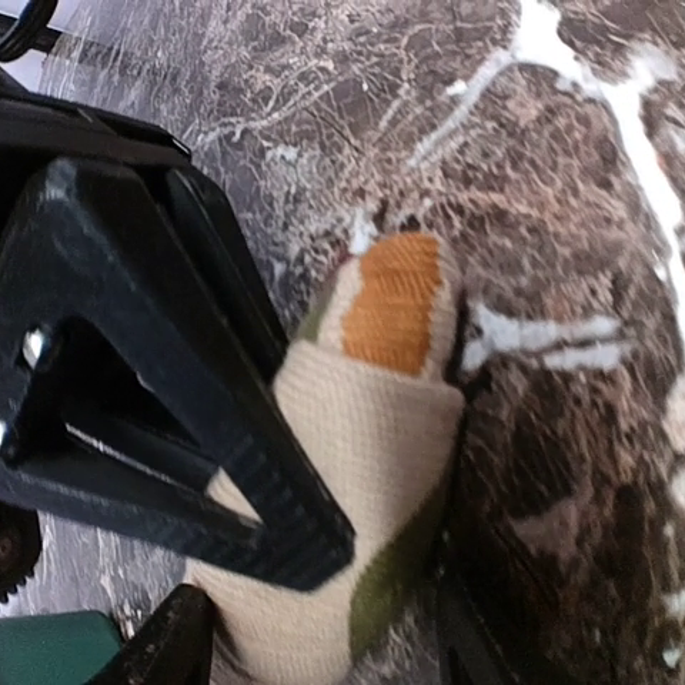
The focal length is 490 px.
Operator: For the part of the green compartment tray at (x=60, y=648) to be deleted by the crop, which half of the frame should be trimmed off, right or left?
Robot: left
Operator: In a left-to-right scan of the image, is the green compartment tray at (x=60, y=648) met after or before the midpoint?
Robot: before
